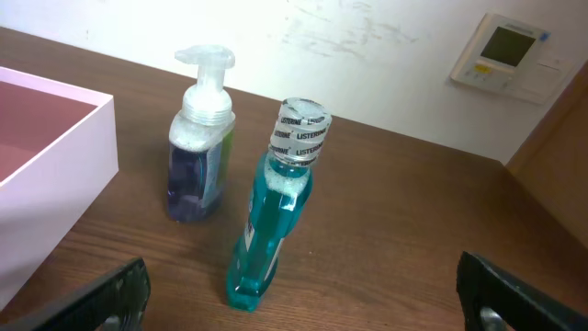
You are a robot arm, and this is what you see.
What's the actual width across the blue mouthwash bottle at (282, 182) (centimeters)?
approximately 3.5 centimetres

